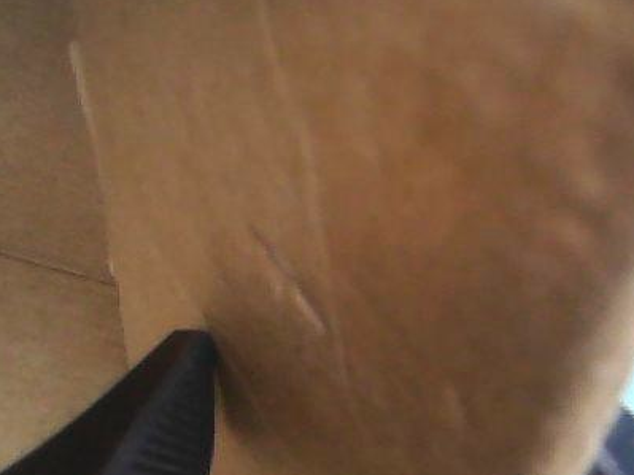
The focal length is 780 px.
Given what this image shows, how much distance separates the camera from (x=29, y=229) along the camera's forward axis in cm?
25.3

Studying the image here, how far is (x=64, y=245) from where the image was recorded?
0.249 m

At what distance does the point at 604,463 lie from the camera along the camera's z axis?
0.085 metres

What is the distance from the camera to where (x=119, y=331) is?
0.773ft
